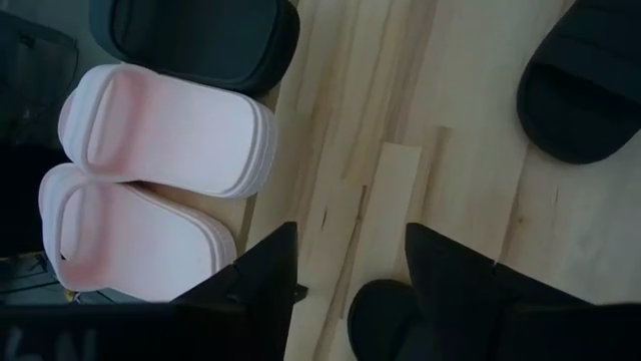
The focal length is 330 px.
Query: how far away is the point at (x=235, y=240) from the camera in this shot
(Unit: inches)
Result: About 9.8 in from the camera.
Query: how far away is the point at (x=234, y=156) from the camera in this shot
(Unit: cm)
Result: About 21.4 cm.
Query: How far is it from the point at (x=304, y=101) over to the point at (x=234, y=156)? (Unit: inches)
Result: Estimated: 8.1 in.
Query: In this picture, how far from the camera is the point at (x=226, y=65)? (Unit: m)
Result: About 0.228 m from the camera.
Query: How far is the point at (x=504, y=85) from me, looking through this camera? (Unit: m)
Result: 0.305 m or so.
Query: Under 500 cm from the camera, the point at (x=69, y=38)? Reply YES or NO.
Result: YES
